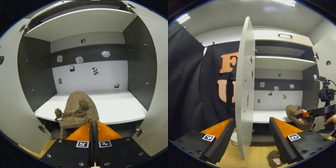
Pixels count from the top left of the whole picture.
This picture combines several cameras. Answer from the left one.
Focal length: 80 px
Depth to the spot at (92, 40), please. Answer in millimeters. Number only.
397
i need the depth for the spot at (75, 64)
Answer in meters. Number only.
0.467
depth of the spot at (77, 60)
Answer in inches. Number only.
18.0
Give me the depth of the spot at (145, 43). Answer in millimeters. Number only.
158
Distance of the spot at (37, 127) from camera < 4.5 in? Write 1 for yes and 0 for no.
0
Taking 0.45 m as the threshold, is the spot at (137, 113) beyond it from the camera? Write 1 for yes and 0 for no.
0
